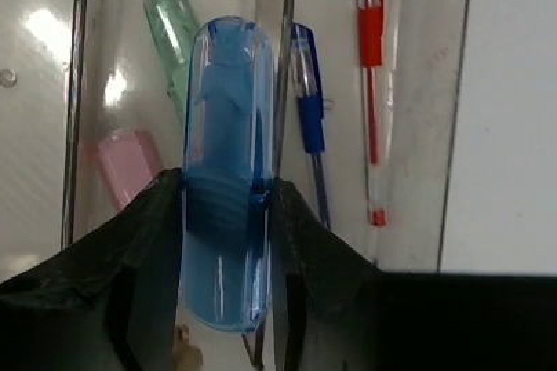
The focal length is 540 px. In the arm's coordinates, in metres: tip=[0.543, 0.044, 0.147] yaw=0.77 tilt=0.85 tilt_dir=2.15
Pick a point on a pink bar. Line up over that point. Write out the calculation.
Pink bar: at (128, 160)
Going straight down, the gripper lands at: (227, 188)
Gap right in the image ≈ -0.027 m
Gap up in the image ≈ -0.005 m, ignoring height (the point only appears above the landing spot because of the viewpoint)
Image right, in the arm's axes = (cos(yaw), sin(yaw)) = (cos(0.77), sin(0.77)) = (0.718, 0.696)
Image up, in the arm's axes = (-sin(yaw), cos(yaw)) = (-0.696, 0.718)
Move = gap right · image right + gap up · image up = -0.027 · (0.718, 0.696) + (-0.005) · (-0.696, 0.718) = (-0.016, -0.022) m
Target = tip + move = (0.543, 0.044) + (-0.016, -0.022) = (0.527, 0.022) m
Distance to move = √((-0.016)² + (-0.022)²) = 0.027 m
Lined up already (within 0.02 m)? 0.027 ≥ 0.02, so no
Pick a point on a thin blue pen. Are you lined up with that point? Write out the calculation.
Thin blue pen: at (306, 66)
Going straight down, the gripper lands at: (227, 188)
Gap right in the image ≈ 0.059 m
Gap up in the image ≈ 0.041 m
Image right, in the arm's axes = (cos(yaw), sin(yaw)) = (cos(0.77), sin(0.77)) = (0.718, 0.696)
Image up, in the arm's axes = (-sin(yaw), cos(yaw)) = (-0.696, 0.718)
Move = gap right · image right + gap up · image up = 0.059 · (0.718, 0.696) + 0.041 · (-0.696, 0.718) = (0.014, 0.071) m
Target = tip + move = (0.543, 0.044) + (0.014, 0.071) = (0.557, 0.115) m
Distance to move = √(0.014² + 0.071²) = 0.072 m
Lined up (within 0.02 m)? 0.072 ≥ 0.02, so no
